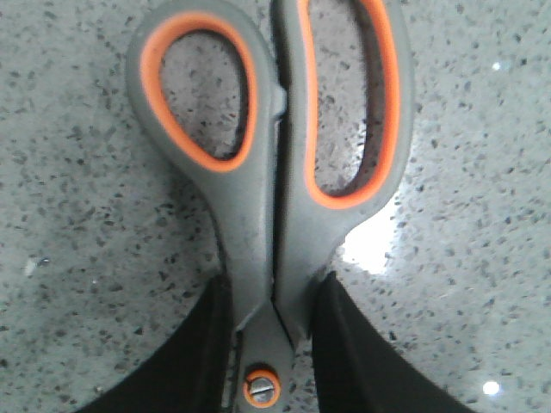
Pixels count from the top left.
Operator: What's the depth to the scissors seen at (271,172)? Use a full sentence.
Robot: From the viewpoint of this photo, the scissors seen at (271,172) are 112 millimetres away.
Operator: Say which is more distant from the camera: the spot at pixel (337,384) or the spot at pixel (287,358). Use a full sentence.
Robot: Between the spot at pixel (337,384) and the spot at pixel (287,358), the one lying at greater depth is the spot at pixel (287,358).
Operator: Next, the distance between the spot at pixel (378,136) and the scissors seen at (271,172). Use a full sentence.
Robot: The vector from the spot at pixel (378,136) to the scissors seen at (271,172) has a length of 35 millimetres.
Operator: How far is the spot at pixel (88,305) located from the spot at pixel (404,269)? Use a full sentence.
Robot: The 3D distance between the spot at pixel (88,305) and the spot at pixel (404,269) comes to 95 millimetres.
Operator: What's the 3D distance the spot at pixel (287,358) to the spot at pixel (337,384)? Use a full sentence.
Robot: Measured in 3D, the distance from the spot at pixel (287,358) to the spot at pixel (337,384) is 32 millimetres.
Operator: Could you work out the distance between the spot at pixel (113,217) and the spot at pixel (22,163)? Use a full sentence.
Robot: Measured in 3D, the distance from the spot at pixel (113,217) to the spot at pixel (22,163) is 30 millimetres.
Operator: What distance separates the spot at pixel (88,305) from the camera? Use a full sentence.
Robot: The distance from the camera to the spot at pixel (88,305) is 127 millimetres.
